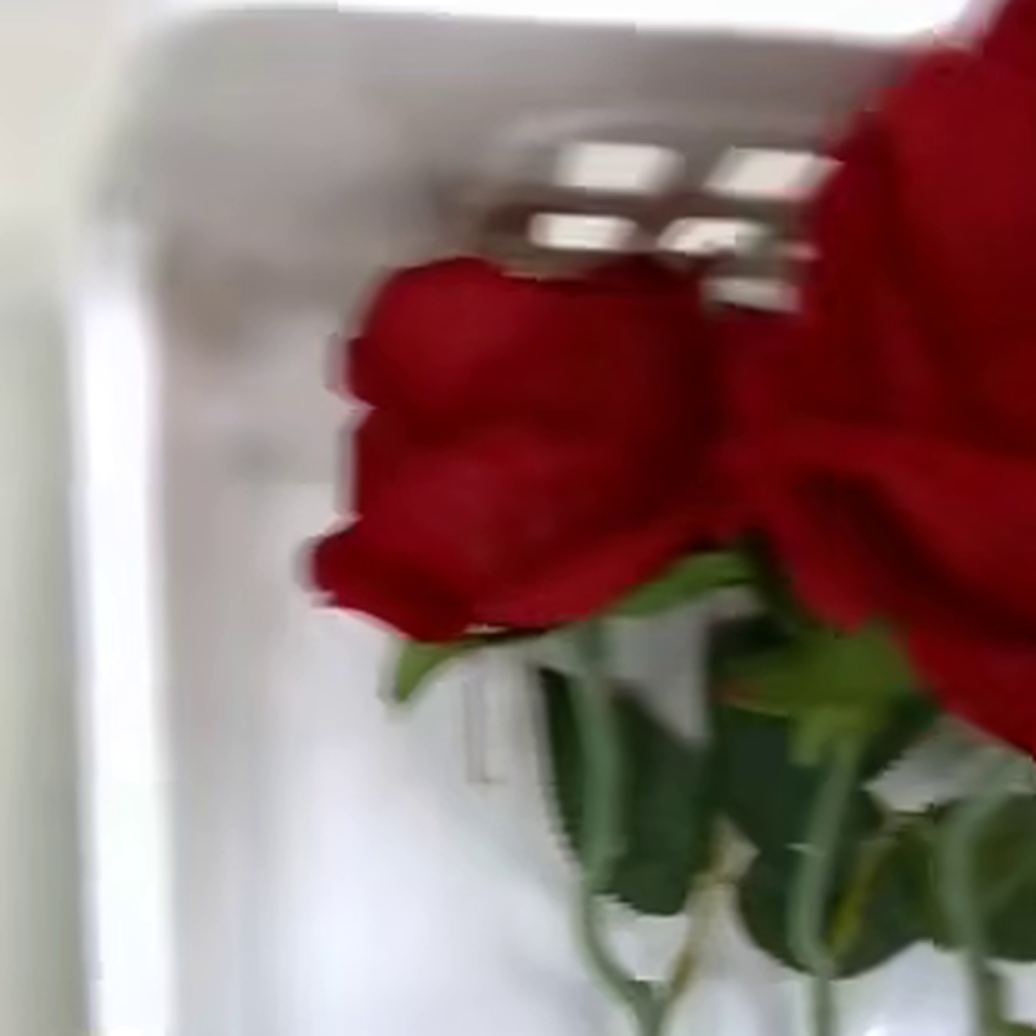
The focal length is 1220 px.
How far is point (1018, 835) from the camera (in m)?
0.253
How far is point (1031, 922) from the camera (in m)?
0.256
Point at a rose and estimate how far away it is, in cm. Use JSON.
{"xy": [485, 445], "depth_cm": 19.1}
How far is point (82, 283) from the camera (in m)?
0.204
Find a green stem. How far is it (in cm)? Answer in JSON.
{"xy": [811, 888], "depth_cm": 24.2}
